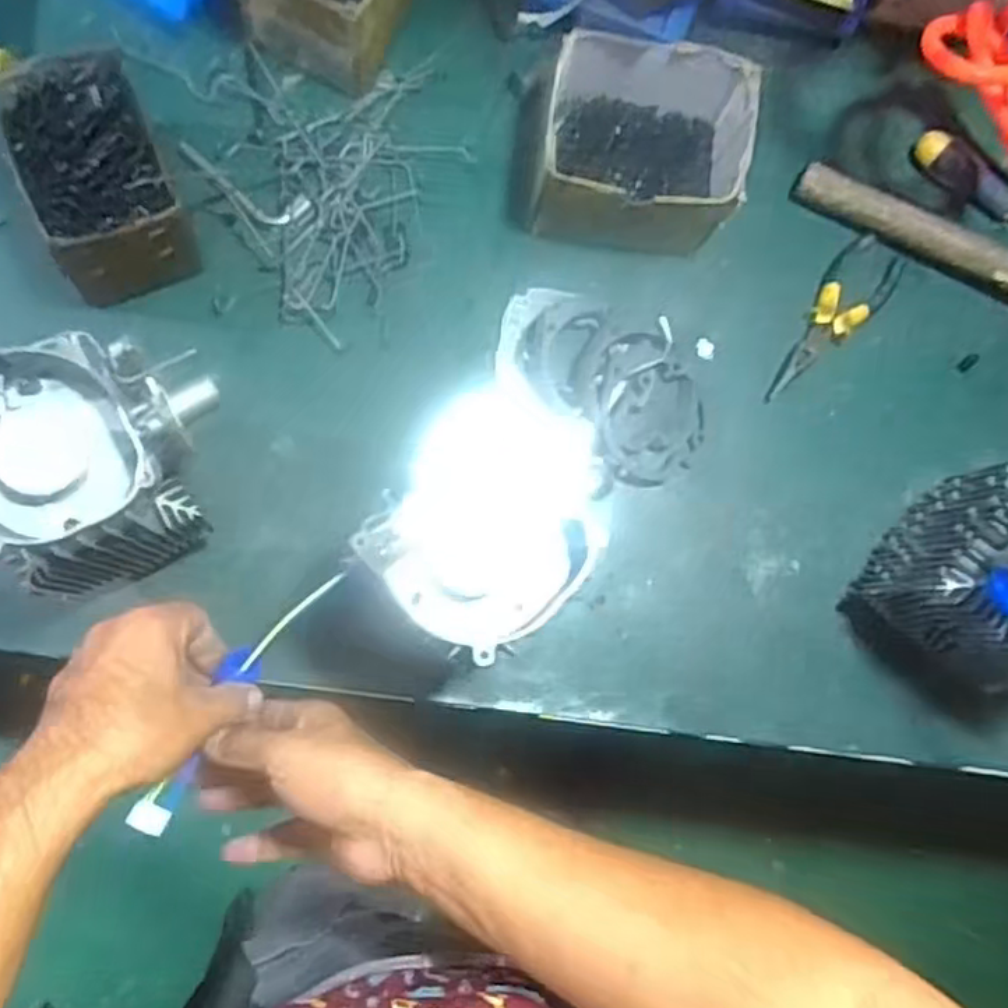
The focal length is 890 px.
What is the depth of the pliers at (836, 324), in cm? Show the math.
Opposite edges: (866, 238), (768, 403)
True size parallel to the image plane ≈ 15.6 cm
Size in pixels = √((866 − 768)² + (403 − 238)²) = 192 px
Distance from the camera = focal length × true size ÷ size in pixels = 890 × 15.6 ÷ 192 = 72.3 cm
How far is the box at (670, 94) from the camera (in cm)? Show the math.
Opposite edges: (531, 130), (752, 163)
True size parallel to the image plane ≈ 17.0 cm
Size in pixels = √((752 − 531)² + (163 − 130)²) = 223 px
Distance from the camera = focal length × true size ÷ size in pixels = 890 × 17.0 ÷ 223 = 67.8 cm
